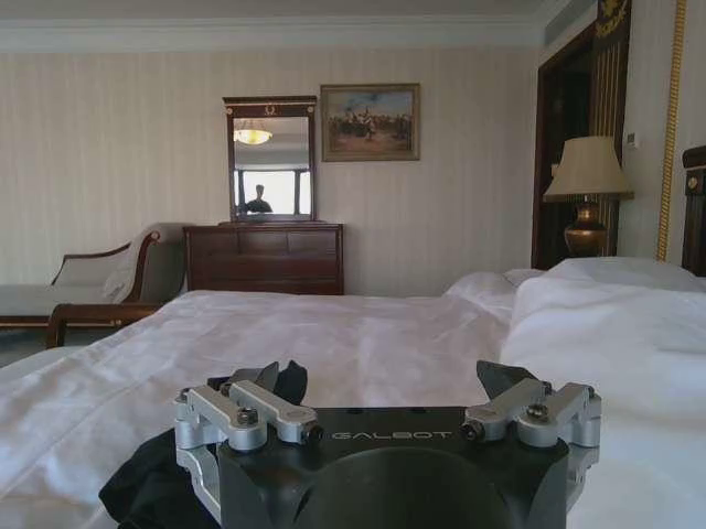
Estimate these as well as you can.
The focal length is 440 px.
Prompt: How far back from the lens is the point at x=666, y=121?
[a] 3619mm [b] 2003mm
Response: b

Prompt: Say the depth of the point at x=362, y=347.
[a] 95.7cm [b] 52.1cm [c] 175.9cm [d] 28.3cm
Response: a

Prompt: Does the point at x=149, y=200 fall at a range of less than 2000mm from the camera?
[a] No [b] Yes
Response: a

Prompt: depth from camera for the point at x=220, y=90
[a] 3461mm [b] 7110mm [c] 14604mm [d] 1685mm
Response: a

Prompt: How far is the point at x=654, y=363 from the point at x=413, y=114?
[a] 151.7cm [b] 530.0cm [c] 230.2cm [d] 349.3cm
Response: d

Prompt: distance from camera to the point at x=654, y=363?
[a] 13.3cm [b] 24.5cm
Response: b

